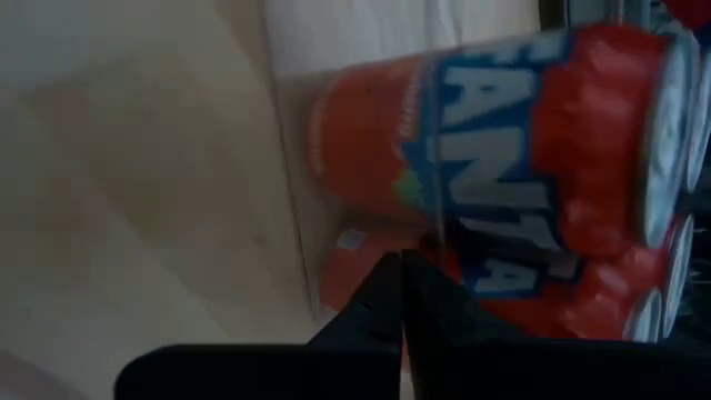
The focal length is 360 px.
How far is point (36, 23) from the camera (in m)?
0.100
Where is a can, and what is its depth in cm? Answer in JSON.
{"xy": [539, 103], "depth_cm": 9.0}
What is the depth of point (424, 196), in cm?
11.3
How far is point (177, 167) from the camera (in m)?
0.129
